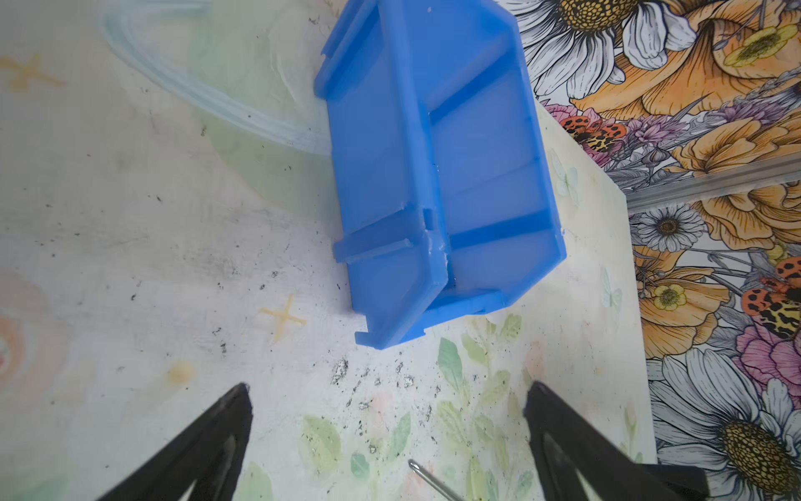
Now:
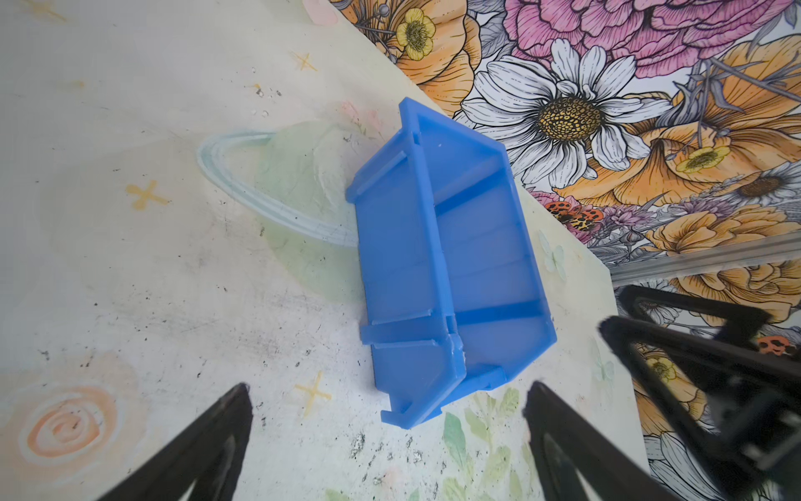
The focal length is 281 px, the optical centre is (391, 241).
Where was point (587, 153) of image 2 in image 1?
[616, 47]
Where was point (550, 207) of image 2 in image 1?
[565, 124]
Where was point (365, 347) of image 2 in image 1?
[340, 267]
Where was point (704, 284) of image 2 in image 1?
[730, 205]
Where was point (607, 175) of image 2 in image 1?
[637, 77]
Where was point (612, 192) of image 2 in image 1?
[641, 99]
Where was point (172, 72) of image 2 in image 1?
out of view
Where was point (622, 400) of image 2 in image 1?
[628, 327]
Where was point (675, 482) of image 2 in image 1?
[672, 400]
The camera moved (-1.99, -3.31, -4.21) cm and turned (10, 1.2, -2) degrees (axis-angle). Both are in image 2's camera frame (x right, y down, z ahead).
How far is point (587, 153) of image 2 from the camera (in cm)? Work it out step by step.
Match in image 1: (616, 47)
Lens distortion: small, but non-square pixels can throw off triangulation
Depth: about 52.4 cm
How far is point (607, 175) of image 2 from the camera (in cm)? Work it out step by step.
Match in image 1: (637, 77)
Lens distortion: small, but non-square pixels can throw off triangulation
Depth: about 55.5 cm
